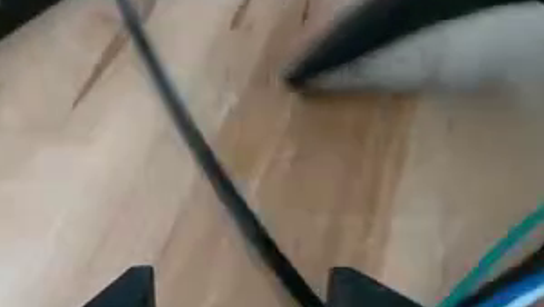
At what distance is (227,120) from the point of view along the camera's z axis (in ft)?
0.58

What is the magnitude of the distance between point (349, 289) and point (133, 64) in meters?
0.13

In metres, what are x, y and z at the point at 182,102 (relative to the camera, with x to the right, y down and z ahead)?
(-0.029, -0.016, 0.185)

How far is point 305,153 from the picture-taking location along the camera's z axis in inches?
6.54

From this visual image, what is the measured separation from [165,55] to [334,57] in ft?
0.21

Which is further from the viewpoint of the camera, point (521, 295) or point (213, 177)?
point (213, 177)

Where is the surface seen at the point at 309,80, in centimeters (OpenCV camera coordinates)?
(1.1, -2.3, 19.1)

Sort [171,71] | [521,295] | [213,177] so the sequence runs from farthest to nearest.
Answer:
1. [171,71]
2. [213,177]
3. [521,295]

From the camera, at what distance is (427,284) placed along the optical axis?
134 mm

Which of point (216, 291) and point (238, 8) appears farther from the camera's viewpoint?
point (238, 8)

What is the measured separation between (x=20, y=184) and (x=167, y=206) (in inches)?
1.79

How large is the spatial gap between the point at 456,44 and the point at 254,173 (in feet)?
0.28

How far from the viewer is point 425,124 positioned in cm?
17.3

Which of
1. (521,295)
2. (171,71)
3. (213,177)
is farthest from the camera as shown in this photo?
(171,71)

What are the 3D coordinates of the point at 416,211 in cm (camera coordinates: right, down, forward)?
(3.5, 1.5, 15.0)

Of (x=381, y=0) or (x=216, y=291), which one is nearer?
(x=216, y=291)

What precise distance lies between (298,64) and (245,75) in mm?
20

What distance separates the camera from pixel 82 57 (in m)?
0.21

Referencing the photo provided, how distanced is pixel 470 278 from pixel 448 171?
34 mm

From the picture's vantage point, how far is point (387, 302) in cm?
9.0

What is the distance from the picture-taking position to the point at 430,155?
16.4cm

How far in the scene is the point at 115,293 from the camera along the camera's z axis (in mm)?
87

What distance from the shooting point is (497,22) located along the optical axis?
21.0 centimetres
